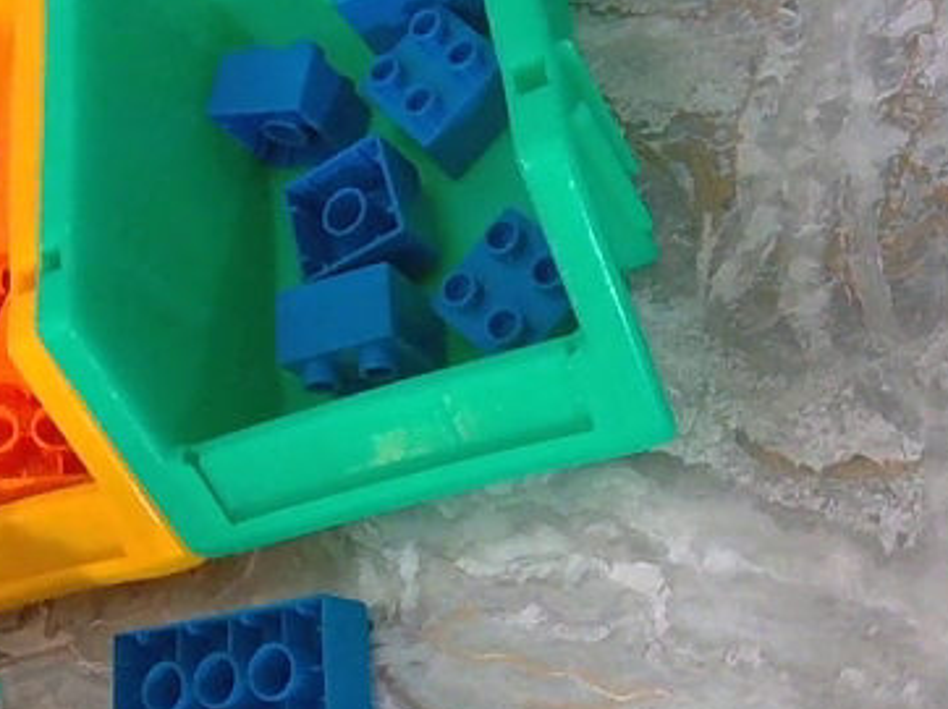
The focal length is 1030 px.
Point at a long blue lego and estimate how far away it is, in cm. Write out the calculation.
Pixel: (268, 673)
Opposite edges: (113, 691), (371, 660)
Apparent span = √((371 − 113)² + (691 − 660)²) = 260 px
Physical span ≈ 6.7 cm
Depth = focal length × physical span / apparent span = 1030 × 6.7 / 260 = 26.5 cm
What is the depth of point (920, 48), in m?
0.240
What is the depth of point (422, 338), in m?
0.252
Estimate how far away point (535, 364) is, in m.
0.207
